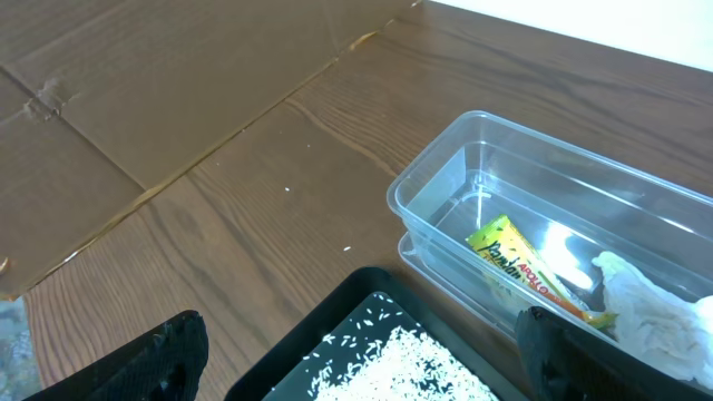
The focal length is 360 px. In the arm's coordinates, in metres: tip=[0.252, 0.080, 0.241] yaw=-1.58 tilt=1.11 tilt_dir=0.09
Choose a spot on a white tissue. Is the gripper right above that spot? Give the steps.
White tissue: pixel (657, 322)
Going straight down, the gripper lands: below the image
Offset right in the image ≈ 0.187 m
Offset up in the image ≈ 0.059 m
Image right, in the arm's axes = (cos(yaw), sin(yaw)) = (cos(-1.58), sin(-1.58)) = (-0.009, -1.000)
Image up, in the arm's axes = (-sin(yaw), cos(yaw)) = (1.000, -0.009)
Move = offset right × image right + offset up × image up = 0.187 × (-0.009, -1.000) + 0.059 × (1.000, -0.009) = (0.057, -0.188) m
Goal = tip + move = (0.252, 0.080) + (0.057, -0.188) = (0.309, -0.108) m
Length of the move = √(0.057² + (-0.188)²) = 0.196 m
Lined up (within 0.02 m)? 0.196 ≥ 0.02, so no
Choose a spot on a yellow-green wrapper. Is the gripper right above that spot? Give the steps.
Yellow-green wrapper: pixel (507, 258)
Going straight down, the gripper lands: below the image
Offset right in the image ≈ 0.097 m
Offset up in the image ≈ 0.128 m
Image right, in the arm's axes = (cos(yaw), sin(yaw)) = (cos(-1.58), sin(-1.58)) = (-0.009, -1.000)
Image up, in the arm's axes = (-sin(yaw), cos(yaw)) = (1.000, -0.009)
Move = offset right × image right + offset up × image up = 0.097 × (-0.009, -1.000) + 0.128 × (1.000, -0.009) = (0.127, -0.098) m
Goal = tip + move = (0.252, 0.080) + (0.127, -0.098) = (0.379, -0.018) m
Length of the move = √(0.127² + (-0.098)²) = 0.160 m
Lined up (within 0.02 m)? 0.160 ≥ 0.02, so no
